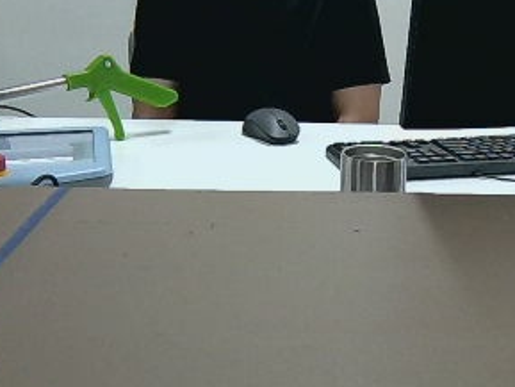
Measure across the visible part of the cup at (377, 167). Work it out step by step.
True size ≈ 5.4 cm
Endpoints: (341, 167), (405, 167)
Size in the image = 405 − 341 = 64 px
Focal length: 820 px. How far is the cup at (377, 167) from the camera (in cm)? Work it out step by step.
Distance from the camera = focal length × true size / size in the image = 820 × 5.4 / 64 = 69.2 cm
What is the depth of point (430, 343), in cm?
42.8
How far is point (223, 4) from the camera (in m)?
1.486
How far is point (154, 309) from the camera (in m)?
0.451
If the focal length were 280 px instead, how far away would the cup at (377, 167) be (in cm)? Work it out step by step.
Distance from the camera = focal length × true size / size in the image = 280 × 5.4 / 64 = 23.6 cm
